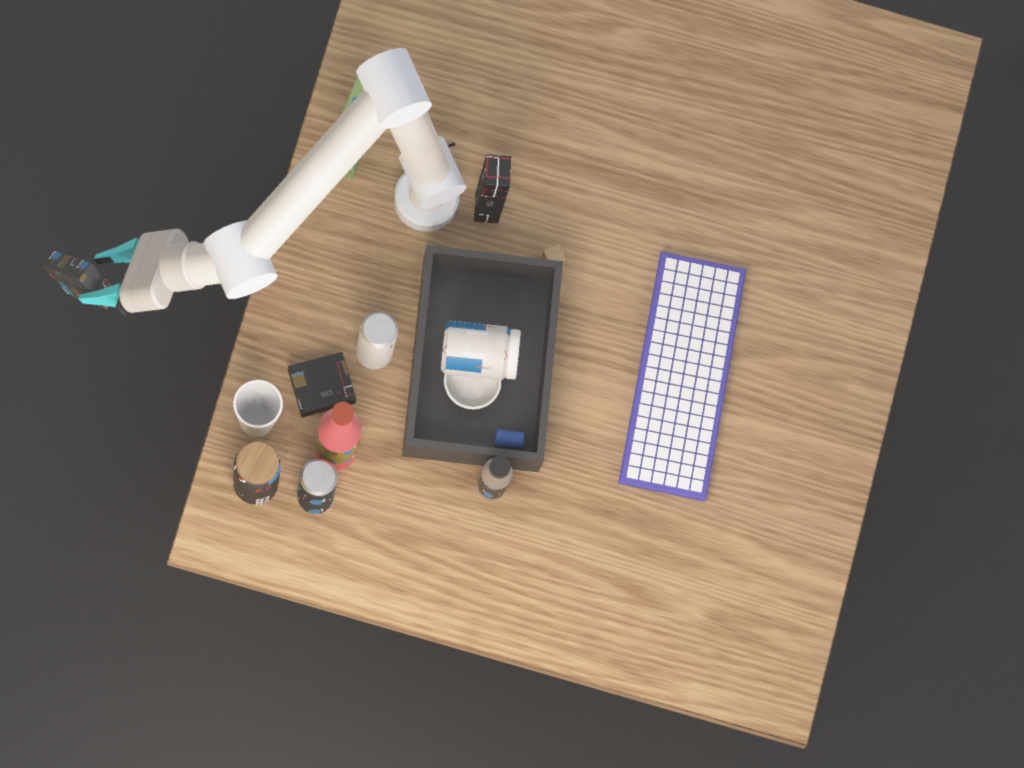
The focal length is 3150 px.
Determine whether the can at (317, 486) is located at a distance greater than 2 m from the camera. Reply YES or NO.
YES
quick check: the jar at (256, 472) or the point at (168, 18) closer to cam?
jar at (256, 472)
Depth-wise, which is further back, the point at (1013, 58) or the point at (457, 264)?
point at (1013, 58)
